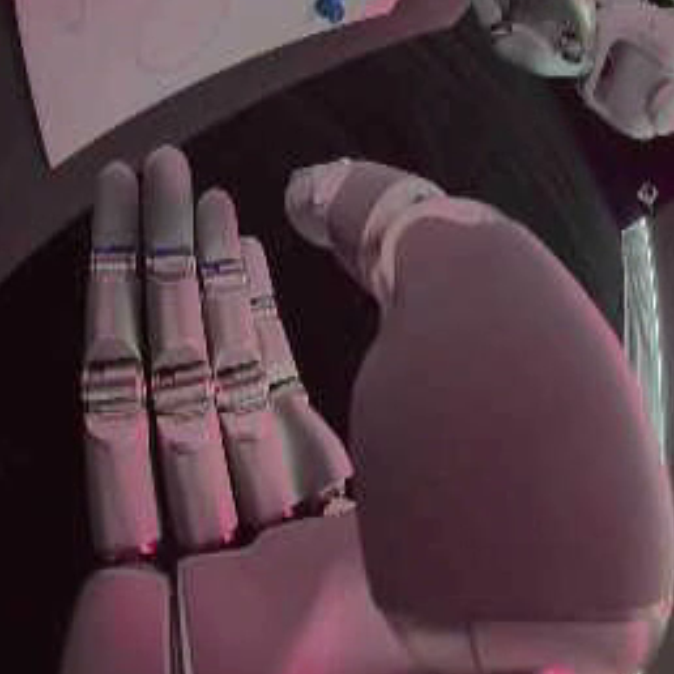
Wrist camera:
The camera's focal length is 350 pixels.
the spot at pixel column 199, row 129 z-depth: 30 cm.
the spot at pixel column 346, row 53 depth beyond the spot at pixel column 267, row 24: 20 cm.
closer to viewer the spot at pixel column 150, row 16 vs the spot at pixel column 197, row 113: The spot at pixel column 150, row 16.
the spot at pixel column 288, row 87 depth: 37 cm.
